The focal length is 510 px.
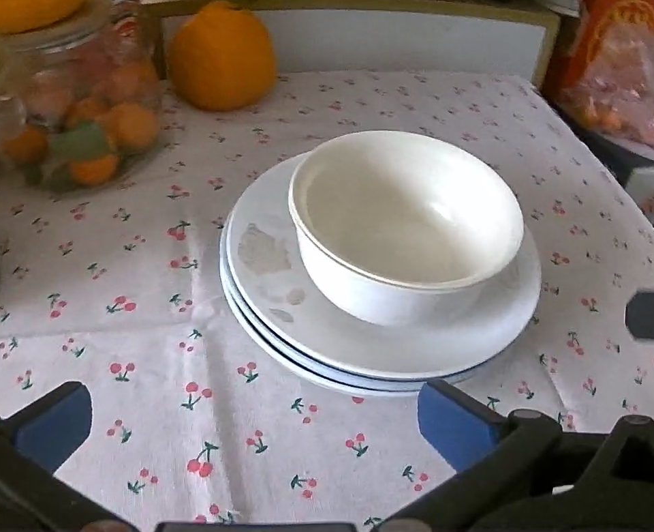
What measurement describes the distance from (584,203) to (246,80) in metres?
0.315

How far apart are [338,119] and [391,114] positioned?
5.5 centimetres

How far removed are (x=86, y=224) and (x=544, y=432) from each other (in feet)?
1.022

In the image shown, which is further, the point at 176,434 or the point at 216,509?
the point at 176,434

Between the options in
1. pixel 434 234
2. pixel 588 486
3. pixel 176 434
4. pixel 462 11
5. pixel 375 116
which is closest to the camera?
pixel 588 486

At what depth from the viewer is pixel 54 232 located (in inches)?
12.16

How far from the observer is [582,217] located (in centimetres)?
39.3

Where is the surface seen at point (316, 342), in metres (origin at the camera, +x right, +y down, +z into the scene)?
(-0.005, 0.036, 0.239)

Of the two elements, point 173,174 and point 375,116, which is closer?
point 173,174

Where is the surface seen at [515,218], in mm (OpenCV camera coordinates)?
(94, -23, 240)

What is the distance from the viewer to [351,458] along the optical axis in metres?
0.234

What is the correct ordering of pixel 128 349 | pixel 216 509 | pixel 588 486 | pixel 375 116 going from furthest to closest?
pixel 375 116 → pixel 128 349 → pixel 216 509 → pixel 588 486

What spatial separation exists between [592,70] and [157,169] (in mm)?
693

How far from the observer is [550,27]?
56.3 cm

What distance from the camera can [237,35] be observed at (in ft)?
1.276

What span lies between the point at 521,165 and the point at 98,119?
0.361 m

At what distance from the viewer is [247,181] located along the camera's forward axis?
0.368m

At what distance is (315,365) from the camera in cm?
22.5

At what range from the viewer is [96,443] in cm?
21.8

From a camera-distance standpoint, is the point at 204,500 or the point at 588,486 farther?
the point at 204,500

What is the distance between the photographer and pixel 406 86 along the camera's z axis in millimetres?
512

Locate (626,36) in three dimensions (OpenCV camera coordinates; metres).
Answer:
(0.483, -0.350, 0.632)

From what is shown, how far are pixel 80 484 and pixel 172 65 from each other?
35.6 centimetres
